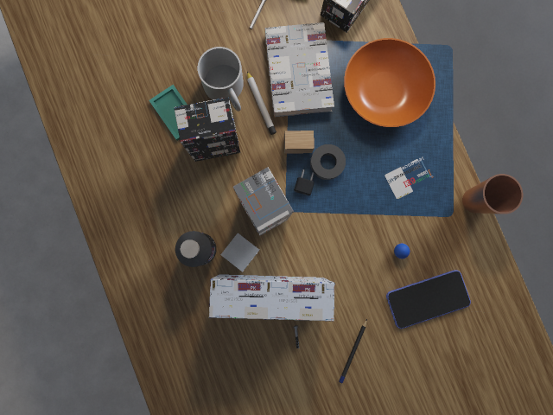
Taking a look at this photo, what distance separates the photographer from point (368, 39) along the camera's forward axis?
0.953 m

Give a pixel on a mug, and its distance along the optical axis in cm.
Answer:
[221,74], 93.4 cm

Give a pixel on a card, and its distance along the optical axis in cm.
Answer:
[409, 177], 92.8 cm

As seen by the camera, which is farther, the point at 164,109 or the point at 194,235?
the point at 164,109

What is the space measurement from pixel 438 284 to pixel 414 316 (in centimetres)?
7.7

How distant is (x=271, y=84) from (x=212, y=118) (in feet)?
0.647

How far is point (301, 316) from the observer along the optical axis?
29.54 inches

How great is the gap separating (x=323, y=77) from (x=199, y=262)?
1.397 feet

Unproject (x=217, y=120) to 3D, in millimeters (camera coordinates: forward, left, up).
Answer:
(760, 96, 141)

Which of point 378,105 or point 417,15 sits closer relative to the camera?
point 378,105

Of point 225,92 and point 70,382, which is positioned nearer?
point 225,92

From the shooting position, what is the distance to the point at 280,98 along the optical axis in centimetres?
90.4

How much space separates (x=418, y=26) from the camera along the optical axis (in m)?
1.471

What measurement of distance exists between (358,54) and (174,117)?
380mm

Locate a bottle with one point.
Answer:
[195, 249]

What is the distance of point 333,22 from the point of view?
950 millimetres

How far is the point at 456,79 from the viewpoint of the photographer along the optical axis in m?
1.376

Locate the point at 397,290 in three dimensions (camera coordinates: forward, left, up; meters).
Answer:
(0.900, -0.233, -0.158)

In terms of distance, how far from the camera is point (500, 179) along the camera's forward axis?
2.766 feet

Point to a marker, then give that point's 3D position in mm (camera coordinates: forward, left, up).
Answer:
(261, 104), at (921, 30, 203)

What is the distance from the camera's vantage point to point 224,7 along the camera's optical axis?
0.951 m
